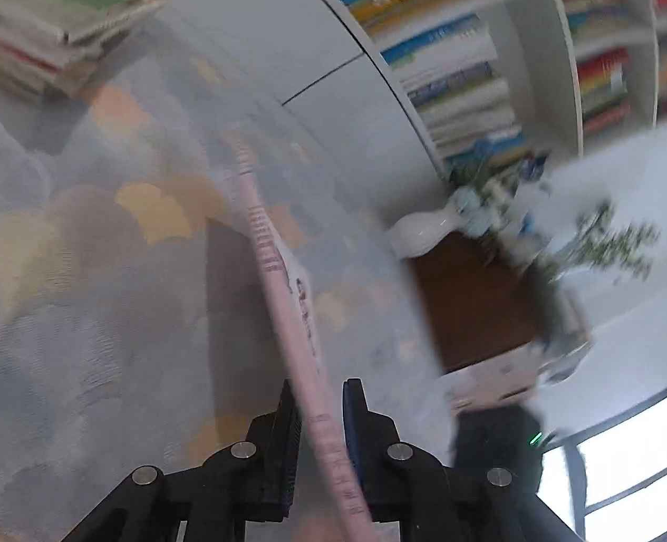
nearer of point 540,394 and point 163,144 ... Point 163,144.
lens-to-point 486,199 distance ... 634 mm.
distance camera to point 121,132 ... 160 mm.
